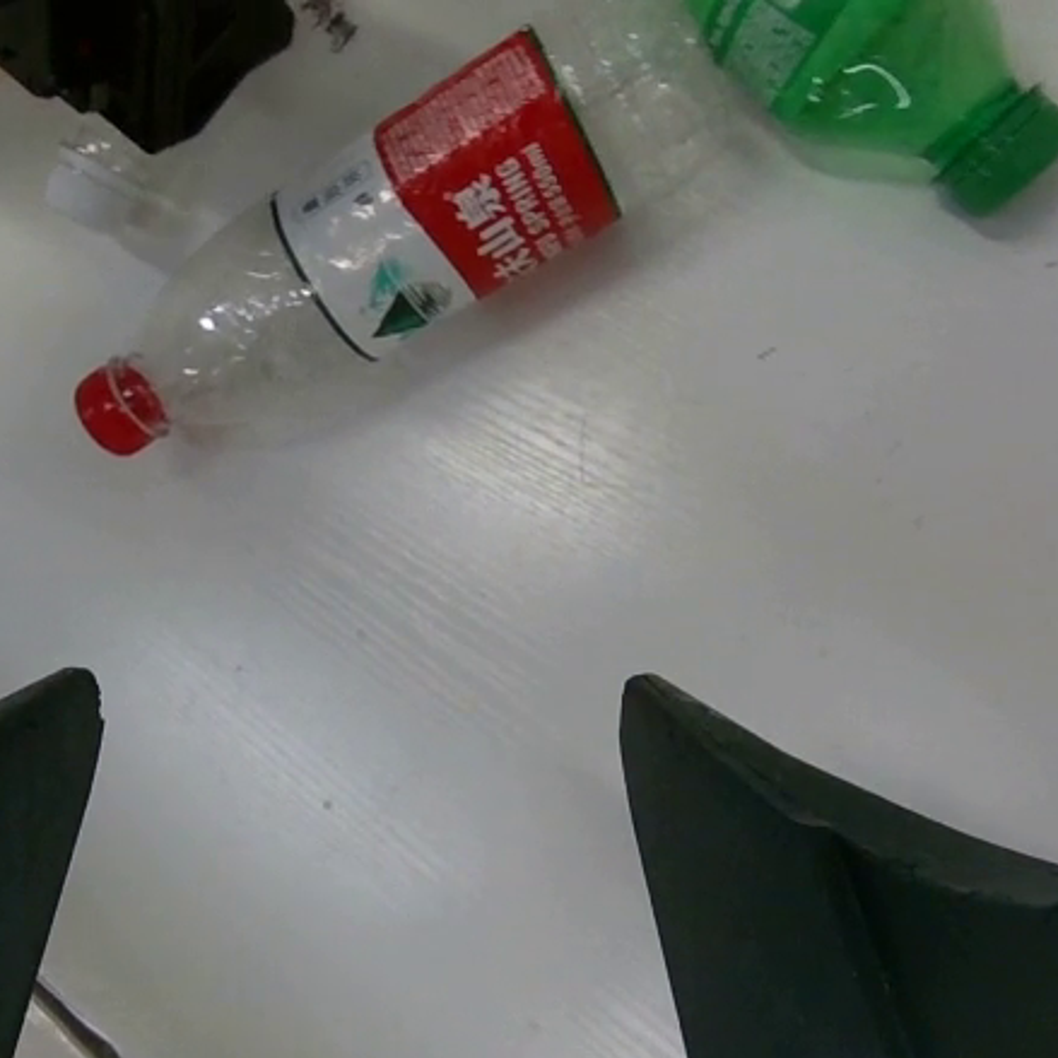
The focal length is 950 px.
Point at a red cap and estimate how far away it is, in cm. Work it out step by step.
Location: (121, 410)
Edges: (100, 368), (140, 450)
Size in pixels = √((140 − 100)² + (450 − 368)²) = 91 px
Actual size ≈ 3.1 cm
Distance from the camera = focal length × actual size / size in pixels = 950 × 3.1 / 91 = 32.4 cm
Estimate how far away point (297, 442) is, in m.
0.349
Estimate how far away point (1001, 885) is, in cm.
6.7
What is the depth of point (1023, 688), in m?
0.262
